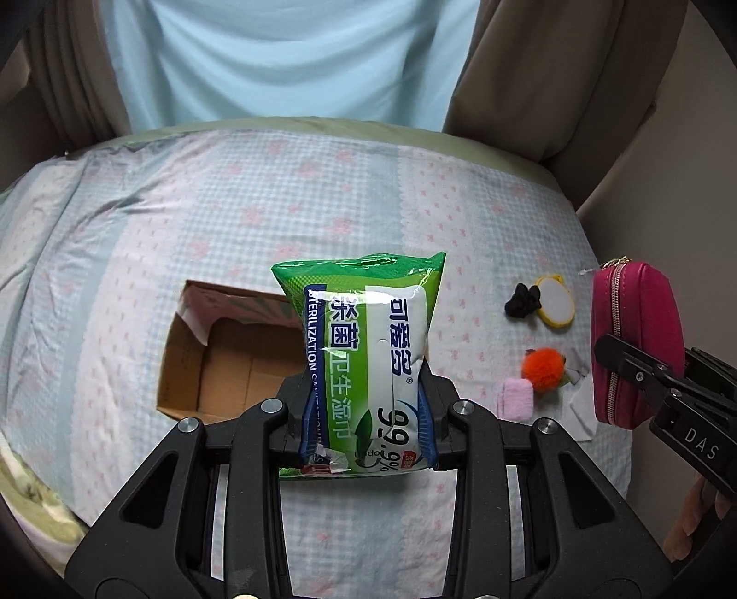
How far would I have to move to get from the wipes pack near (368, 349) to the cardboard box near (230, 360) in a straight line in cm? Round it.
35 centimeters
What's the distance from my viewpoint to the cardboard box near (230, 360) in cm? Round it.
37 centimeters
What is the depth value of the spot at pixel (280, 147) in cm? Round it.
59 centimeters
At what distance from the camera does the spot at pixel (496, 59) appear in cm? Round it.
49 centimeters
